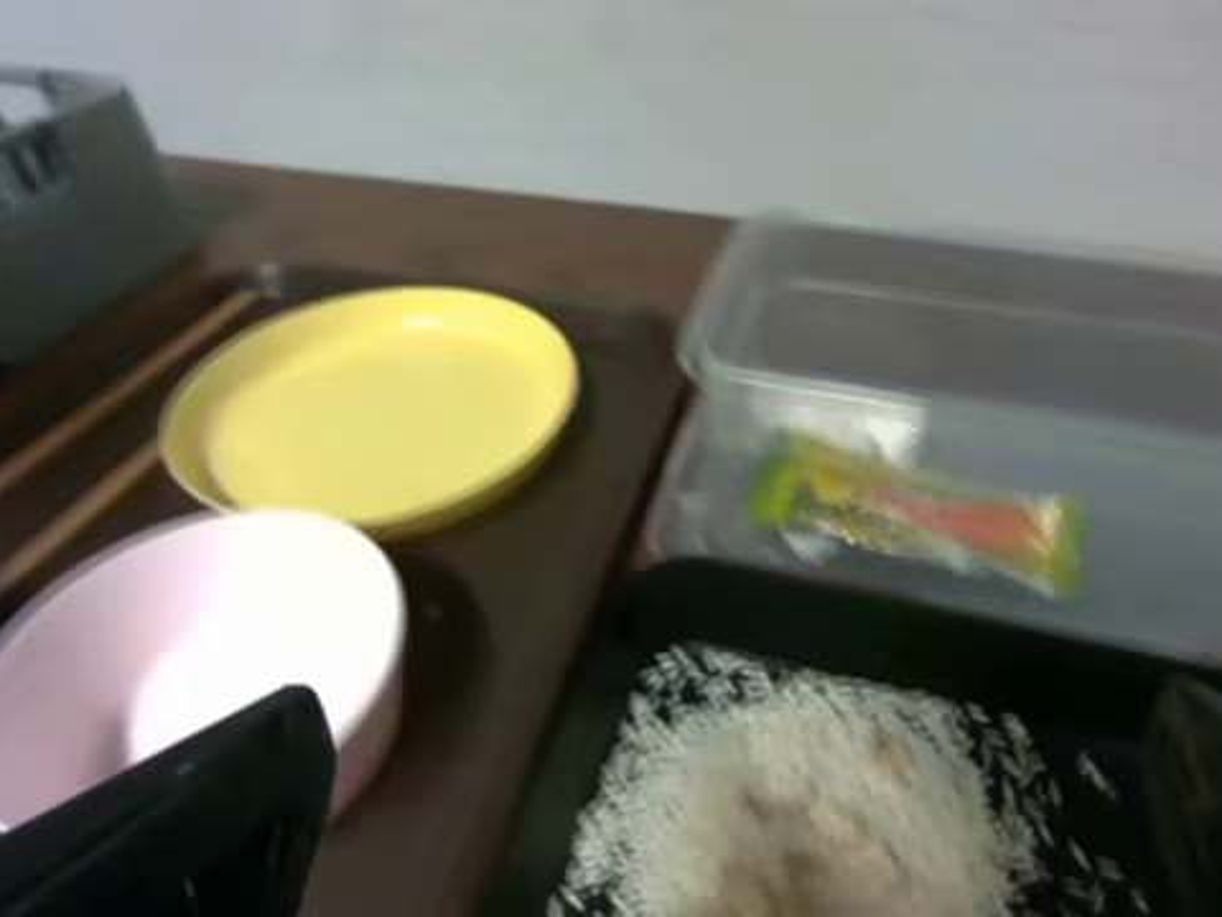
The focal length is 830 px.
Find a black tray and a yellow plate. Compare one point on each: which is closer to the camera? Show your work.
Black tray: at (1080, 689), depth ≈ 27.0 cm
Yellow plate: at (380, 406), depth ≈ 40.8 cm
Compare the depths: 27.0 < 40.8
Closer to the camera: black tray
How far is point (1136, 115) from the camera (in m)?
0.485
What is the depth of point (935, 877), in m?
0.241
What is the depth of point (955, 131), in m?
0.514
